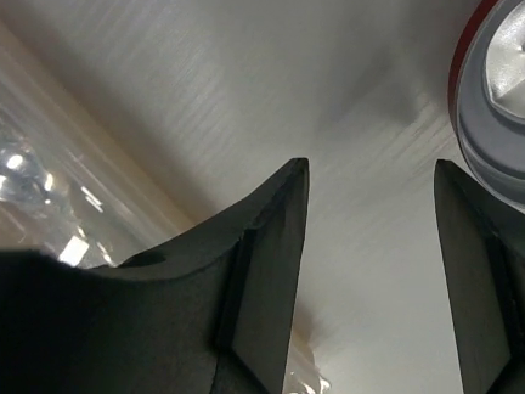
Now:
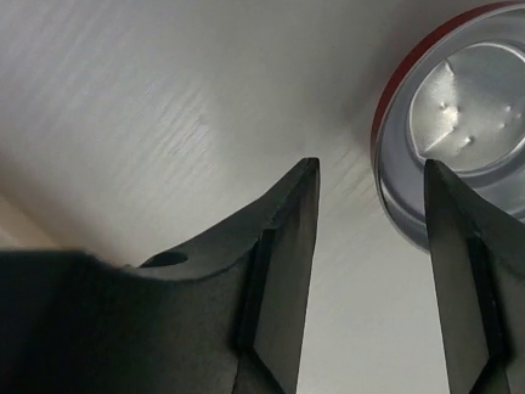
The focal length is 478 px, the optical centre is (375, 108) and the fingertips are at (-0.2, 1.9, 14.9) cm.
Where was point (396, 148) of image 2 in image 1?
[472, 97]
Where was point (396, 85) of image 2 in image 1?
[474, 31]
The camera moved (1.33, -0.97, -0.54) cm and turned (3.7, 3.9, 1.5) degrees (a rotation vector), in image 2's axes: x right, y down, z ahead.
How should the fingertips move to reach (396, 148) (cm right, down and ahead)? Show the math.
Match in image 1: (472, 97)
Lens distortion: small
Corrected for the turn = (472, 97) rotated by (-3.7, -3.9, -1.5) degrees = (439, 126)
Disparity in x = 439 - 396 = 43 px
Pixels from centre = 439 - 375 = 64 px
Depth = (focal length * move right - pixels from centre * move ahead) / disparity = (478 * 1.33 - 64 * (-0.54)) / 43 = (635.74 - (-34.56)) / 43 = 670.3 / 43 = 15.6 cm
Right of the camera = (x - centre x) * depth / focal length = (396 - 375) * 15.6 / 478 = 0.7 cm
Down from the camera = (y - centre y) * depth / focal length = (148 - 108) * 15.6 / 478 = 1.3 cm
From the fingertips = (right, down, depth) - fingertips = (0.7, 1.3, 15.6) - (-0.2, 1.9, 14.9) = (0.9, -0.6, 0.7) cm
Would the fingertips close on that exact spot? maybe
